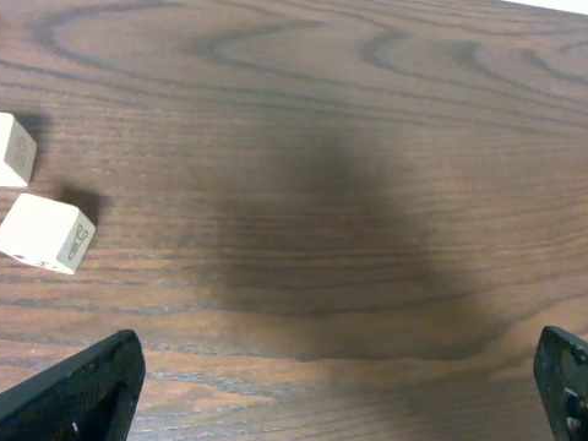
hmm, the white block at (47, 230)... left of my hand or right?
Left, I think.
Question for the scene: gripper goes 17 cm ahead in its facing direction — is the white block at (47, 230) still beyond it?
No.
